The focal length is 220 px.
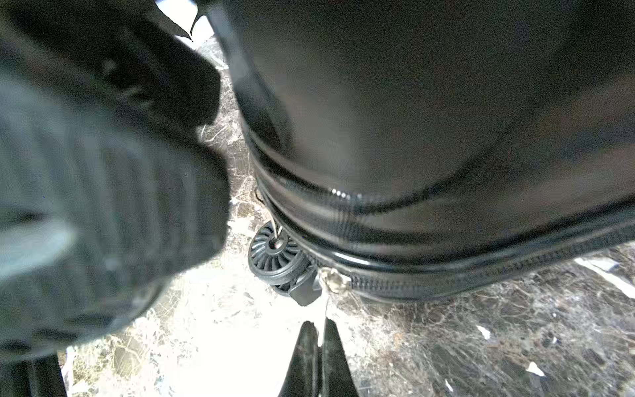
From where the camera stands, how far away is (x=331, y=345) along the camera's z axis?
0.253 feet

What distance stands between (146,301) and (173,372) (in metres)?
0.20

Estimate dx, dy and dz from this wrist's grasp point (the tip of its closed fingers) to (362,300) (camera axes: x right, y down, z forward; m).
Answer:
(0.037, 0.020, 0.078)

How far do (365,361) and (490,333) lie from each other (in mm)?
85

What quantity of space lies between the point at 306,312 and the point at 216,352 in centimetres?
8.1

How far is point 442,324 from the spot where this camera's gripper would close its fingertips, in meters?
0.11

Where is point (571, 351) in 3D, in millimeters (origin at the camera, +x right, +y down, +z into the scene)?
(157, 84, 135)

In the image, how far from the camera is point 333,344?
77 millimetres

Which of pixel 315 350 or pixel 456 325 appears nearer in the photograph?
pixel 315 350

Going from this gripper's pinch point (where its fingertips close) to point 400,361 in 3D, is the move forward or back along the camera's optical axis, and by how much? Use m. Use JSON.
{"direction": "forward", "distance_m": 0.057}

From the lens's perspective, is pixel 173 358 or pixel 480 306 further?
pixel 173 358

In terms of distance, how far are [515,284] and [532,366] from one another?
0.149 feet

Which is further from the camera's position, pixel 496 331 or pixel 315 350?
pixel 496 331

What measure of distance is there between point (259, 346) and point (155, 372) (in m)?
0.10

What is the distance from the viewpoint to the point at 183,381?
0.18 m

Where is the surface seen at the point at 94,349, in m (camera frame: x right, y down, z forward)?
(-0.211, 0.131, 0.213)

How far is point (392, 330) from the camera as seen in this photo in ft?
0.53

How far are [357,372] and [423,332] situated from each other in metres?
0.05

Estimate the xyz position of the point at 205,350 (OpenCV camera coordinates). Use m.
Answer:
(-0.091, 0.115, 0.186)

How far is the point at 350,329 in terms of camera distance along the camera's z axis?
0.17 metres

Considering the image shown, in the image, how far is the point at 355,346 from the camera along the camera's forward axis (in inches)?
6.36

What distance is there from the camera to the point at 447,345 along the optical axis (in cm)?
15.0

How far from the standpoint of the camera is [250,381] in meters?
0.17

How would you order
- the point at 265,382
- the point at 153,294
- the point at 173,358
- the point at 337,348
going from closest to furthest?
the point at 153,294 < the point at 337,348 < the point at 265,382 < the point at 173,358

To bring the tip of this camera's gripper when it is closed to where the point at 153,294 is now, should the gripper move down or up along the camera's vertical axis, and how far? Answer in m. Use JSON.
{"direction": "up", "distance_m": 0.034}

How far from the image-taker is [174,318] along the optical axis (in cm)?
20.7

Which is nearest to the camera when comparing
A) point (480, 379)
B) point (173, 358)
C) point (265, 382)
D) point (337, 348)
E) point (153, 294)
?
point (153, 294)
